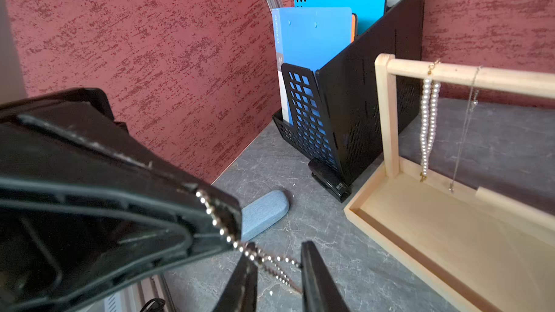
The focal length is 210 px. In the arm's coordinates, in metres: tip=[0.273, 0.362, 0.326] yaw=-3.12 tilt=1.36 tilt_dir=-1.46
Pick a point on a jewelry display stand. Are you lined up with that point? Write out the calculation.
Jewelry display stand: at (490, 251)
Spot straight below the gripper: (279, 254)
Error right in the image ~ 0.195 m
Error up in the image ~ 0.089 m
Image right, in the arm's axes = (cos(yaw), sin(yaw)) = (cos(-3.12), sin(-3.12)) = (-1.000, -0.022)
Image up, in the arm's axes = (-sin(yaw), cos(yaw)) = (0.022, -1.000)
Move = error right * image right + error up * image up = 0.195 * (-1.000, -0.022) + 0.089 * (0.022, -1.000) = (-0.193, -0.093) m
Target = tip + move = (0.273, 0.362) + (-0.193, -0.093) = (0.080, 0.269) m
Distance to move = sqrt((-0.193)**2 + (-0.093)**2) = 0.214 m
Lined up (within 0.02 m)? 0.214 >= 0.02, so no
